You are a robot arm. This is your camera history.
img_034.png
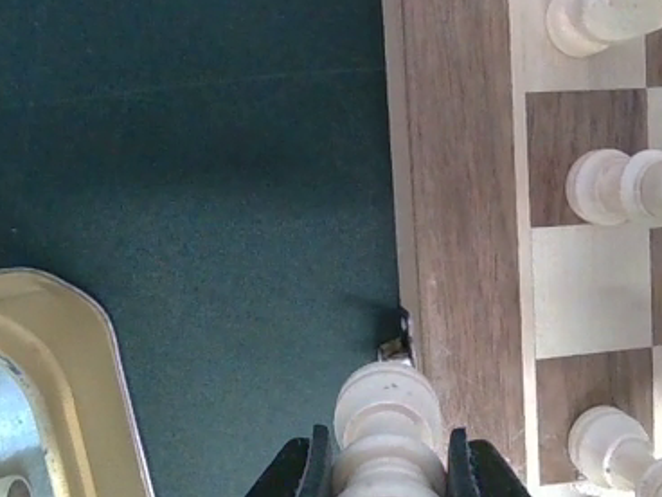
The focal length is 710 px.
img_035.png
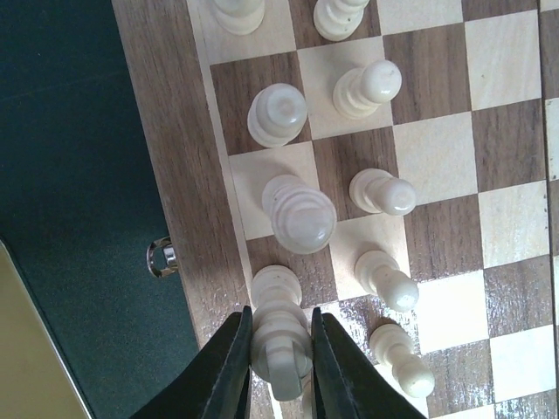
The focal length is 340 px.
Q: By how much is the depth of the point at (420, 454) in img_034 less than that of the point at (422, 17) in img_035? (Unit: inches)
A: 1.3 inches.
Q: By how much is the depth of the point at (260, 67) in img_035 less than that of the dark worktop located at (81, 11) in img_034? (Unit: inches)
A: 2.0 inches.
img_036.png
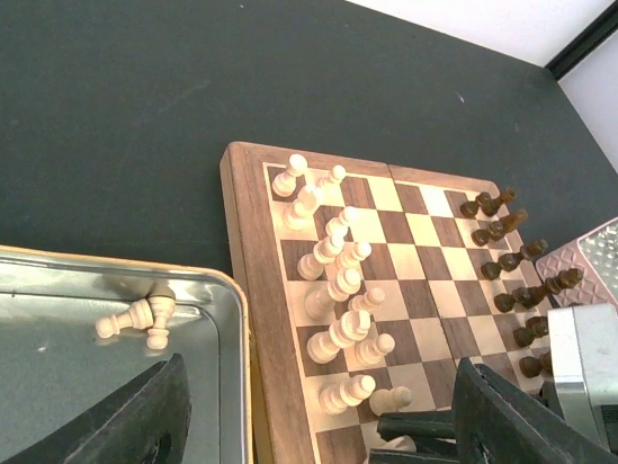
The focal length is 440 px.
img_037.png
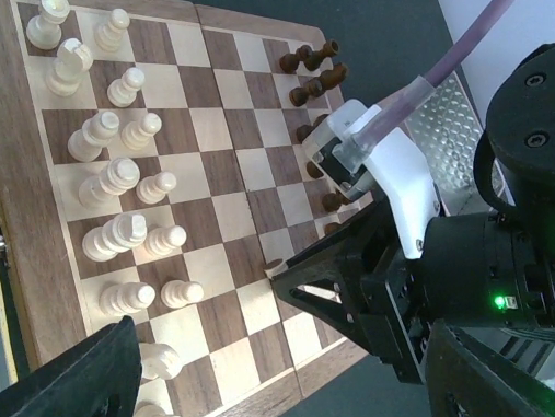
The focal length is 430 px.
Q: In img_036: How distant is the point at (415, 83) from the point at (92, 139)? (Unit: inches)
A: About 15.1 inches.
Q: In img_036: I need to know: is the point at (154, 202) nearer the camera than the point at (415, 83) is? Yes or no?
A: Yes.
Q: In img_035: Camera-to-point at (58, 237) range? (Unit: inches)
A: About 5.5 inches.
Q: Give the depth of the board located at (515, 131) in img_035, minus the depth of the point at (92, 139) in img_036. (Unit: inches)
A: -7.0 inches.
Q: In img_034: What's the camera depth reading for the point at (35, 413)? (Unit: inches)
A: About 4.7 inches.
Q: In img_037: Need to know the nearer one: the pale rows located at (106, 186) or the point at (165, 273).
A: The pale rows located at (106, 186).
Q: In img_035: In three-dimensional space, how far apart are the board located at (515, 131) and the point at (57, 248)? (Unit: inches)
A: About 7.4 inches.
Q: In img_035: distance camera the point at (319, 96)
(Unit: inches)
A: About 4.6 inches.
